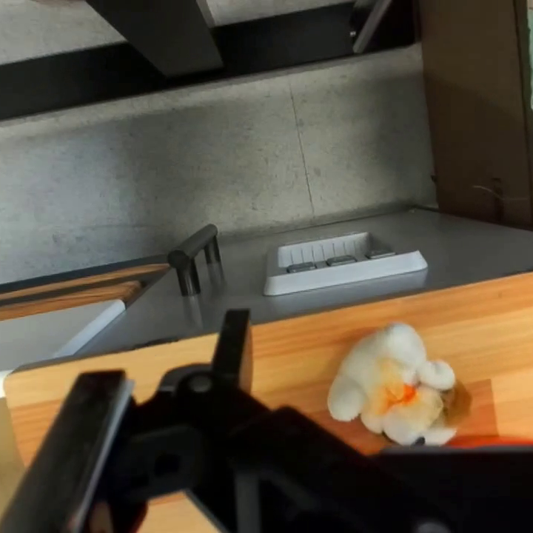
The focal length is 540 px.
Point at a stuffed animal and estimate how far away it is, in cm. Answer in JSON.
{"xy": [380, 374], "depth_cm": 21.3}
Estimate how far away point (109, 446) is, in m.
0.093
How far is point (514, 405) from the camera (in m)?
0.264
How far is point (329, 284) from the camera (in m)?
0.336
